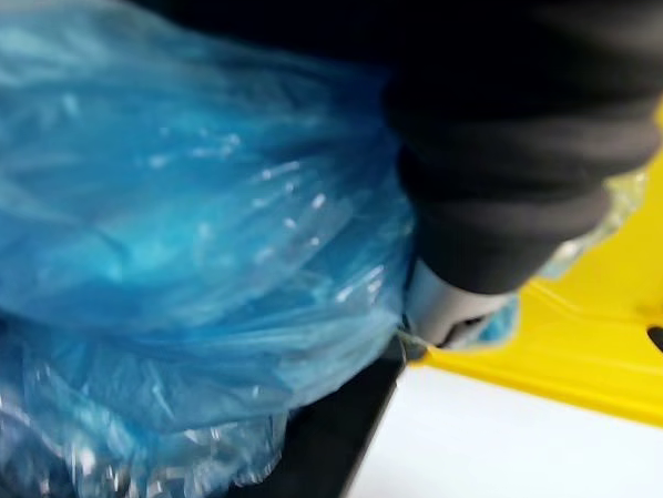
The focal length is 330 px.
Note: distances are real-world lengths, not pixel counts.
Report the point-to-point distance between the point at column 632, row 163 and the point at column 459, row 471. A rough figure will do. 19 in
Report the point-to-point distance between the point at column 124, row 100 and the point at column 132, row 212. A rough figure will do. 1 in
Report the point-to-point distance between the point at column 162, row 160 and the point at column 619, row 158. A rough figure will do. 5 in
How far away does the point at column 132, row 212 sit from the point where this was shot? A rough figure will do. 3 in
